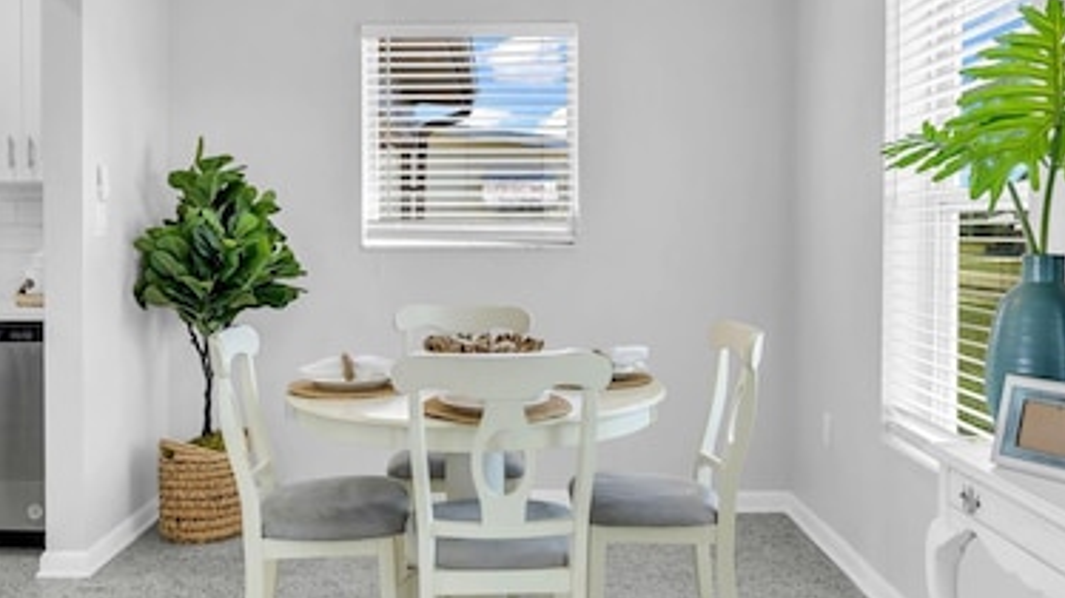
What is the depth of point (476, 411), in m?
2.701
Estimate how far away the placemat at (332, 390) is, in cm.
302.9
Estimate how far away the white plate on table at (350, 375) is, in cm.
314.6
